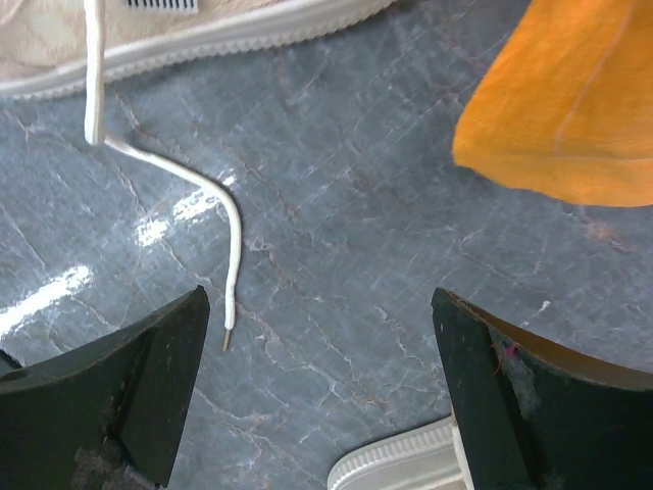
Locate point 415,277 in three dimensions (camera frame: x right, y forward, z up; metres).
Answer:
(0.057, 0.248, -0.019)

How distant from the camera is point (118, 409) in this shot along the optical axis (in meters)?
0.086

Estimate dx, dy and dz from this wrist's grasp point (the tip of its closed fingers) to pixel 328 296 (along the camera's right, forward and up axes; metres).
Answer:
(0.004, 0.102, -0.011)

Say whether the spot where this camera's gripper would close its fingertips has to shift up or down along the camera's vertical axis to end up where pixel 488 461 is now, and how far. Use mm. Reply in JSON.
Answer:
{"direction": "down", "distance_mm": 35}

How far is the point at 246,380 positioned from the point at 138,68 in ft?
0.659

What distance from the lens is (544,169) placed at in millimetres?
173

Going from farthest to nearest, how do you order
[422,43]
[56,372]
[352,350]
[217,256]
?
[352,350] → [217,256] → [422,43] → [56,372]

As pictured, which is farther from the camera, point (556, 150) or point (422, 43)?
point (422, 43)

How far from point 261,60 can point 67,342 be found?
0.214 meters

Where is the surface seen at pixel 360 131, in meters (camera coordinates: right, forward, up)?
(0.019, 0.210, 0.060)

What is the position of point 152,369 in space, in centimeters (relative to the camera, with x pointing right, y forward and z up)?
(-4.4, 10.2, -3.2)

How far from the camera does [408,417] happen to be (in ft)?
0.979

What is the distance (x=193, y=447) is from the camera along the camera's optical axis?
30.1 cm

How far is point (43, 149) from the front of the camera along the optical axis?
0.205 meters

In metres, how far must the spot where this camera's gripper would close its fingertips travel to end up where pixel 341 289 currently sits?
0.101

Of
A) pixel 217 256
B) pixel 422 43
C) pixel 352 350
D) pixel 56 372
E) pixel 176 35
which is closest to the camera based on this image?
pixel 56 372

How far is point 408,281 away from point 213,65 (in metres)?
0.163

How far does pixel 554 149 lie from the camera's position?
156mm

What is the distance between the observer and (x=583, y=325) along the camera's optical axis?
0.271 metres

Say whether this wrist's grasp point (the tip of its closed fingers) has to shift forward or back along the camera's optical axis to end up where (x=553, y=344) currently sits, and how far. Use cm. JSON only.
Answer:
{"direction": "back", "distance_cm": 5.3}

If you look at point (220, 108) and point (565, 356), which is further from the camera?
point (220, 108)

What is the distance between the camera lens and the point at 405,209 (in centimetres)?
22.9

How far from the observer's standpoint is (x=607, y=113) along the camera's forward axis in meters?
0.137

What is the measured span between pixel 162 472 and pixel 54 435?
5.3cm

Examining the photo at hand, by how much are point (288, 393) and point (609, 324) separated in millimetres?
228

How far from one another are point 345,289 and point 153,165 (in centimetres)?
13.1

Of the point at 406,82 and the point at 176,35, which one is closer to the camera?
the point at 176,35
